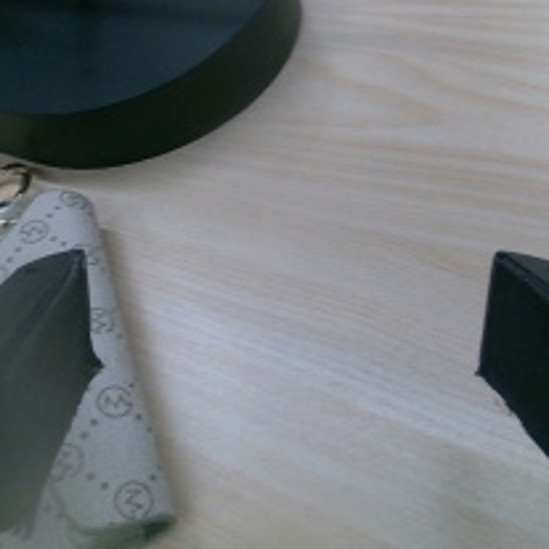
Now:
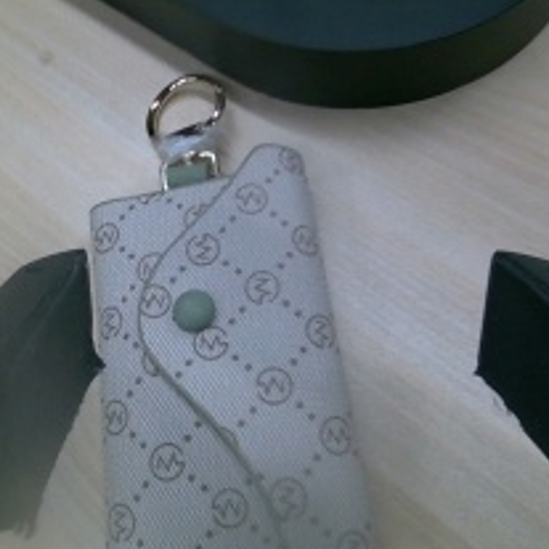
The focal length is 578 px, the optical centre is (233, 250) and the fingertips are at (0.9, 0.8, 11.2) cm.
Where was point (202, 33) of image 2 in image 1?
[18, 133]
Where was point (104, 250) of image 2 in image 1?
out of view
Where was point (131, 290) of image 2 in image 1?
out of view
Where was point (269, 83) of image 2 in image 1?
[69, 154]
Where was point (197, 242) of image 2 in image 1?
out of view
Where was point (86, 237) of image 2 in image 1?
out of view
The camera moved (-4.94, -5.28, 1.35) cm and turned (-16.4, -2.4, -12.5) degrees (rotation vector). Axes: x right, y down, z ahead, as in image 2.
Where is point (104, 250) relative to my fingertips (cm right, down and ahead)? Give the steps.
In image 1: out of view, so can't triangulate
Depth ≈ 16.0 cm
Right of the camera = (x - centre x) · depth / focal length = (104 - 233) · 16.0 / 578 = -3.6 cm
Down from the camera = (y - centre y) · depth / focal length = (250 - 250) · 16.0 / 578 = 0.0 cm
From the fingertips = (right, down, depth) - fingertips = (-3.6, 0.0, 16.0) - (0.9, 0.8, 11.2) = (-4.5, -0.8, 4.8) cm
Between the fingers? no
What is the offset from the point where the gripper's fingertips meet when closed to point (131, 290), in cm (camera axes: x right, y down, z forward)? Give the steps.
In image 1: out of view, so can't triangulate
Depth ≈ 15.3 cm
Right of the camera = (x - centre x) · depth / focal length = (131 - 233) · 15.3 / 578 = -2.7 cm
Down from the camera = (y - centre y) · depth / focal length = (290 - 250) · 15.3 / 578 = 1.1 cm
From the fingertips = (right, down, depth) - fingertips = (-2.7, 1.1, 15.3) - (0.9, 0.8, 11.2) = (-3.6, 0.3, 4.1) cm
Between the fingers? no
